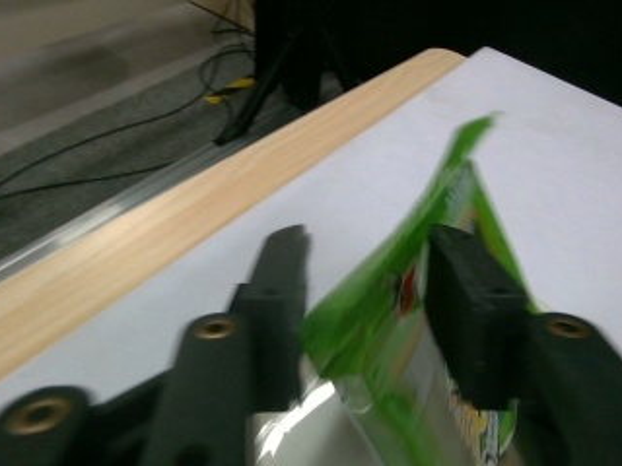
> Does the camera see the point at 4,385 from a shorter distance than the point at 459,332? (Y/N)
N
> For the point at 286,344 and the point at 329,263, whose distance to the camera is larger?
the point at 329,263
> From this vantage point, how far off is the point at 399,127? Give it in millimeters. Roughly is fine.
approx. 324 millimetres
> What's the depth of the point at 156,224 in this frame? Give it in millimeters. Roughly is fine.
approx. 258 millimetres
> What is the distance between the camera and the point at 195,311? Give it in millimeters. Roughly is fine.
approx. 207 millimetres
> Find the distance between the point at 4,385 and the point at 286,344. Give it in millimeters. Roughly is fine.
approx. 163 millimetres
